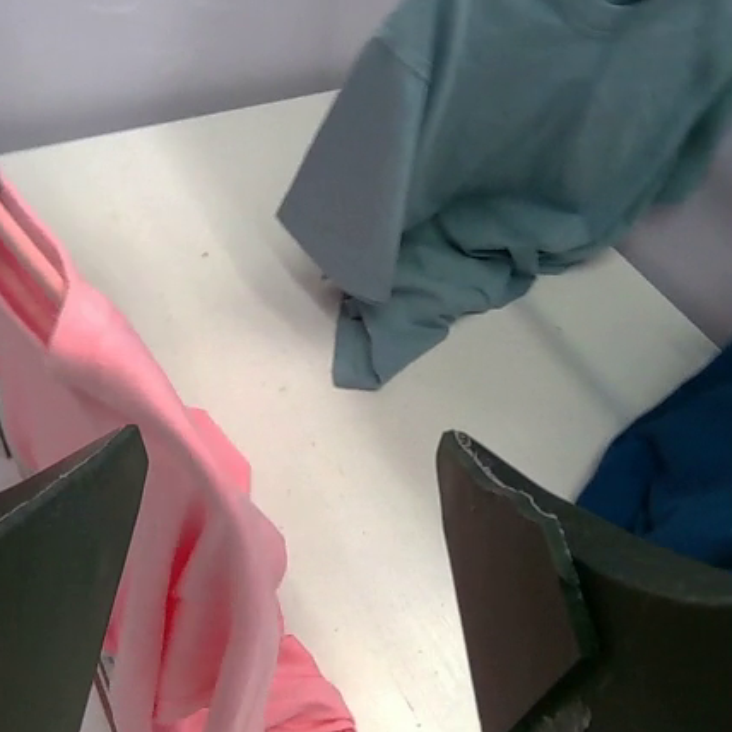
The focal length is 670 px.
<question>How far does the pink cloth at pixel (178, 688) sit to either side of the jaws, in cm? Say it as you would aloud.</question>
<answer>Five centimetres left.</answer>
